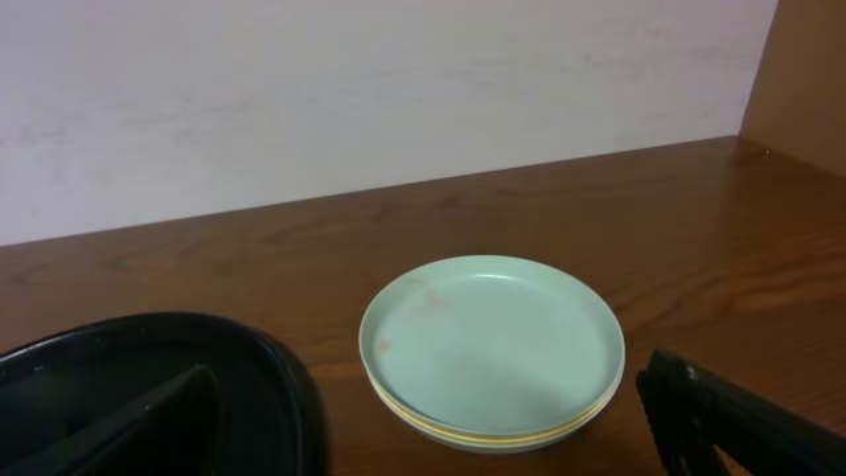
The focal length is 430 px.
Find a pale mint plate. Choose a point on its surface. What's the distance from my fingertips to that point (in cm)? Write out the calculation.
Where the fingertips would meet: pixel (418, 393), depth ≈ 9.5 cm
Pale mint plate: pixel (492, 344), depth ≈ 33.2 cm
Ahead = object depth − fingertip depth = 33.2 − 9.5 = 23.7 cm
Right of the fingertips ≈ 5.7 cm
Down from the fingertips ≈ 4.9 cm
Total distance = √(ahead² + right² + down²) = √(23.7² + 5.7² + 4.9²) = 24.9 cm
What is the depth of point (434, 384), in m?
0.30
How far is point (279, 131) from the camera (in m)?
0.56
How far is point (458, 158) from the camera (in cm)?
61.5
